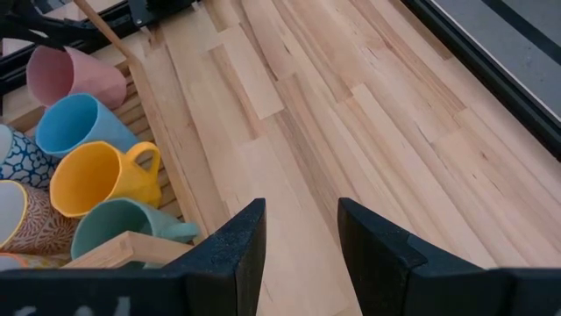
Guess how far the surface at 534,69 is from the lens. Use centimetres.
about 130.2cm
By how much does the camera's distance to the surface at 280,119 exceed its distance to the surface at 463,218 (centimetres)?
about 9.2cm
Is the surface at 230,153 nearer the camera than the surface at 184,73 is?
yes
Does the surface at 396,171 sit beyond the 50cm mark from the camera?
no
